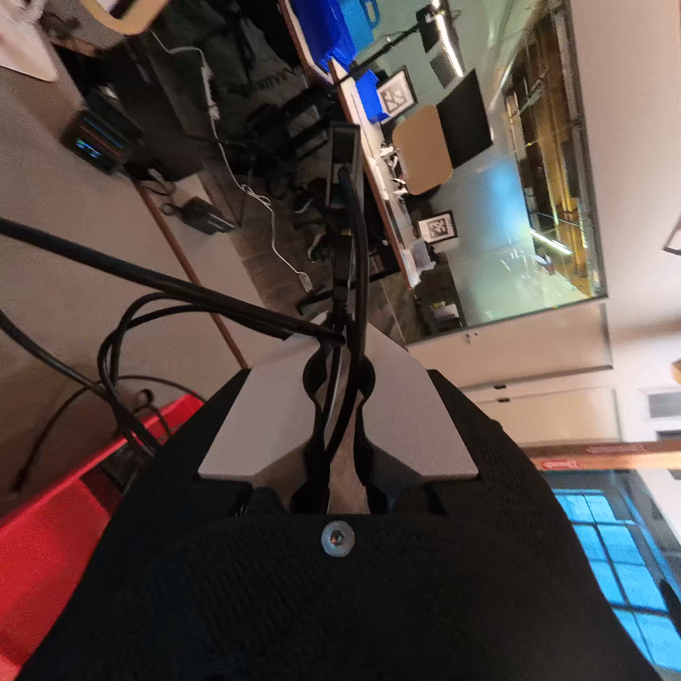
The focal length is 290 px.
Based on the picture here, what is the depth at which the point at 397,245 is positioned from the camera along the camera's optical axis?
1.634 metres

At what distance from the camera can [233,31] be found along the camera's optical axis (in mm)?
1977

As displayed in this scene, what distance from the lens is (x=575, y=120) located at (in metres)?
2.783

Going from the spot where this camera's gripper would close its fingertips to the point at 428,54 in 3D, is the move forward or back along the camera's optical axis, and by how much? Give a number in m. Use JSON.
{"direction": "forward", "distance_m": 1.087}

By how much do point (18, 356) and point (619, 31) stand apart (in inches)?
169.03

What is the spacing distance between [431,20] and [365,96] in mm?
542

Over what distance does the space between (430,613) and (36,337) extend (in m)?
0.550

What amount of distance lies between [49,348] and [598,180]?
416.6 centimetres

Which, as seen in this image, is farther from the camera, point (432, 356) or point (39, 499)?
point (432, 356)

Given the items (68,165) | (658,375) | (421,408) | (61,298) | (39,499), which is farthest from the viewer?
(658,375)

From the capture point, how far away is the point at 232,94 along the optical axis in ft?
6.595

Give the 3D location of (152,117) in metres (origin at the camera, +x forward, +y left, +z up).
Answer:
(0.600, 0.395, 0.468)

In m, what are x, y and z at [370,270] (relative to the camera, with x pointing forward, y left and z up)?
(3.934, -0.413, 0.960)

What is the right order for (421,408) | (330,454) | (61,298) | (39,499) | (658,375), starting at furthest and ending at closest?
(658,375)
(61,298)
(39,499)
(330,454)
(421,408)

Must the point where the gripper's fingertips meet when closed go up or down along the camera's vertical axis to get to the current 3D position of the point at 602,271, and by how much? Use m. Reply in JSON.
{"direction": "up", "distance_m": 0.754}

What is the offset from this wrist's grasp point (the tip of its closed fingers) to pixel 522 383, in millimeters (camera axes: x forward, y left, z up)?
(3828, -2538, -609)

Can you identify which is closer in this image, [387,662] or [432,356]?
[387,662]

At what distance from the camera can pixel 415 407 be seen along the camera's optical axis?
81mm

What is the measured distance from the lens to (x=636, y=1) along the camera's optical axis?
2.298m

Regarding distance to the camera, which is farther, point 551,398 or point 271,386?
point 551,398

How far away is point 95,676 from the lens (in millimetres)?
37

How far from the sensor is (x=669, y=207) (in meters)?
2.753

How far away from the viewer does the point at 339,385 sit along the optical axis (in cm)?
111.3

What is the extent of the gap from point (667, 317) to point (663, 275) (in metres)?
0.506

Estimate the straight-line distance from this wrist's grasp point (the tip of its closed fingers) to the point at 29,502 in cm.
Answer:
43.8

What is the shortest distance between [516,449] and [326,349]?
73 mm

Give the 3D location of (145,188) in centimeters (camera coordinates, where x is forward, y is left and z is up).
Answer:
(57.0, 39.0, 30.3)
